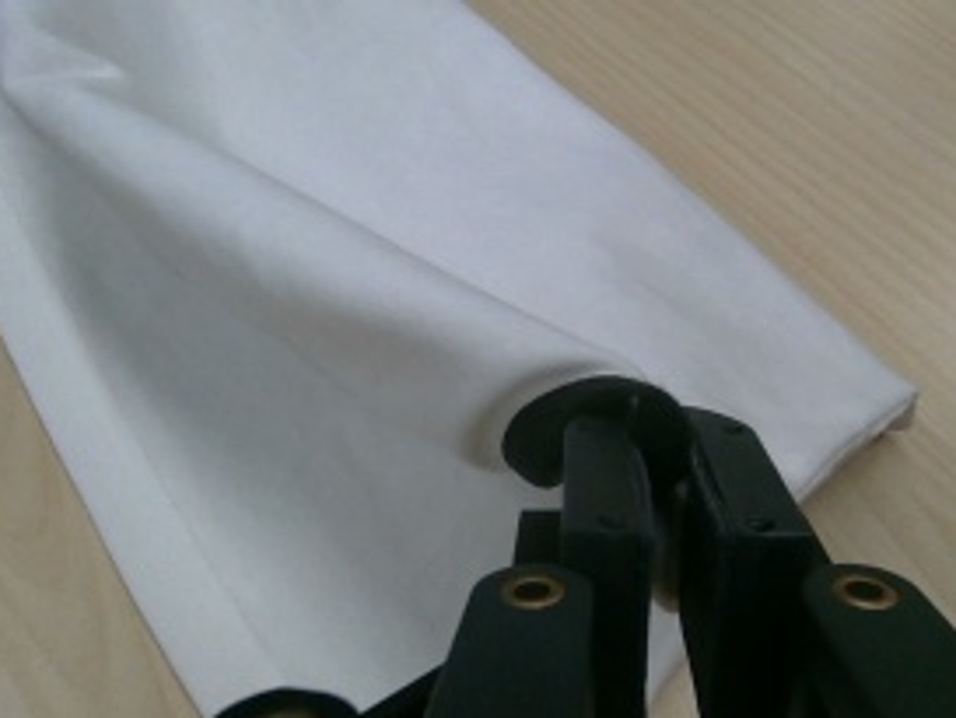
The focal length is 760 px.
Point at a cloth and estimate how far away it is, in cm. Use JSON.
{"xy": [316, 236], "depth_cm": 16.1}
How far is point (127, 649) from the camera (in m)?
0.174
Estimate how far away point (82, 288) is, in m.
0.228
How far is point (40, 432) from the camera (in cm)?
20.2
